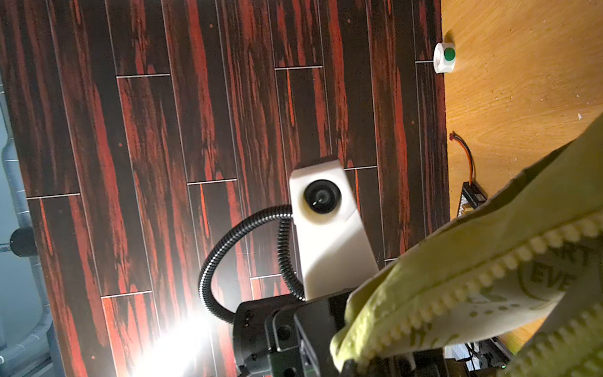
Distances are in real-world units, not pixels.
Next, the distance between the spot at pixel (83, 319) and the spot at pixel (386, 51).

93.3 centimeters

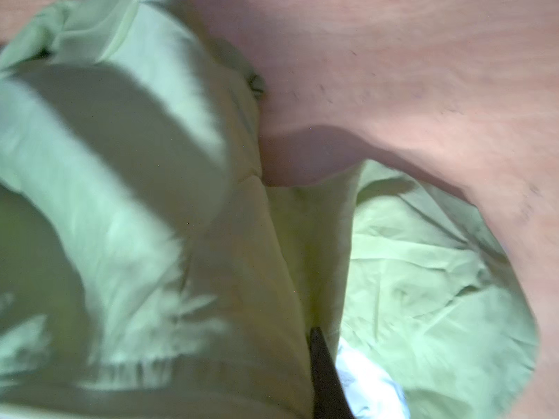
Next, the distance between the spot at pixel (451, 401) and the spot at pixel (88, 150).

31.7 centimeters

